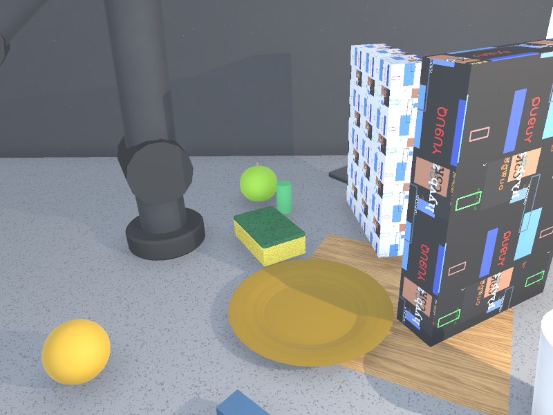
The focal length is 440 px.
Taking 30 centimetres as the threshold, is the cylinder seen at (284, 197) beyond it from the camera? Yes
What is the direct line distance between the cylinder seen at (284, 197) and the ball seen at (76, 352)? Roughly 43.7 centimetres
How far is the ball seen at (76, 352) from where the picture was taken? Roughly 44.4 centimetres
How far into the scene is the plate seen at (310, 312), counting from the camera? Roughly 55.6 centimetres
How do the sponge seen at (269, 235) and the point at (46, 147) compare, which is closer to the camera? The sponge seen at (269, 235)
